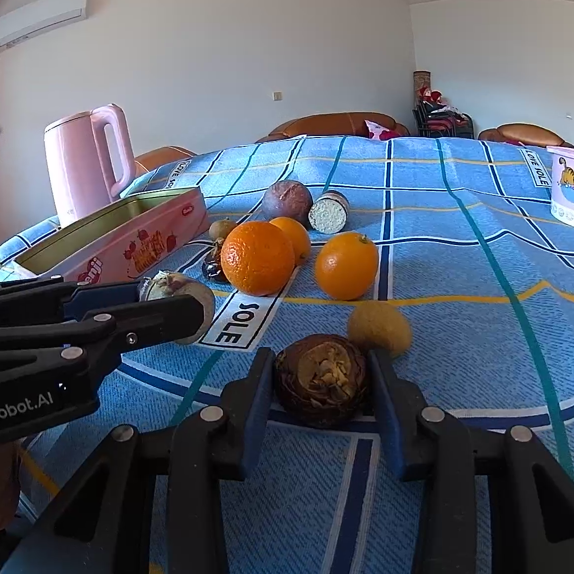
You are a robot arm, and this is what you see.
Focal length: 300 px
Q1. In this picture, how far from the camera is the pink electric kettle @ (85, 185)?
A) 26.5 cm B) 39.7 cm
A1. B

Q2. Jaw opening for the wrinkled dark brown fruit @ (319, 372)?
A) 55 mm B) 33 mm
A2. B

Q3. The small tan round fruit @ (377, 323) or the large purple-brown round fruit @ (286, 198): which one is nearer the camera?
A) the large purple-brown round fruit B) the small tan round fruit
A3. B

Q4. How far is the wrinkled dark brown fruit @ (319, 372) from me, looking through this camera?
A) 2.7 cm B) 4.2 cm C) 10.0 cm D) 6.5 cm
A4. C

